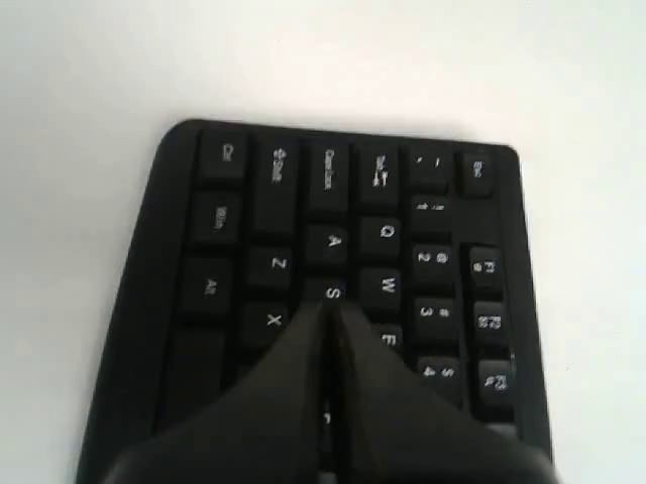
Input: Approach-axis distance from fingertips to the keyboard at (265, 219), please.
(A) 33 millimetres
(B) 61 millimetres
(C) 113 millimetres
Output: B
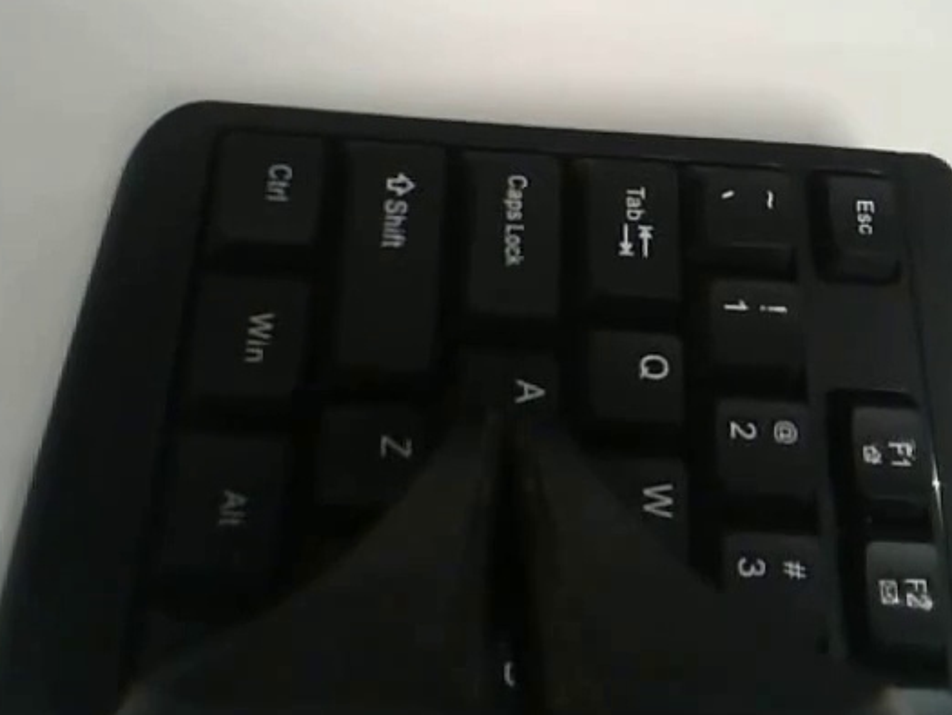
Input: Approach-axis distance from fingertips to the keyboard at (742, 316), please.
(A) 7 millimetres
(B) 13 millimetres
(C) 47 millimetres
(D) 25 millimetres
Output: D
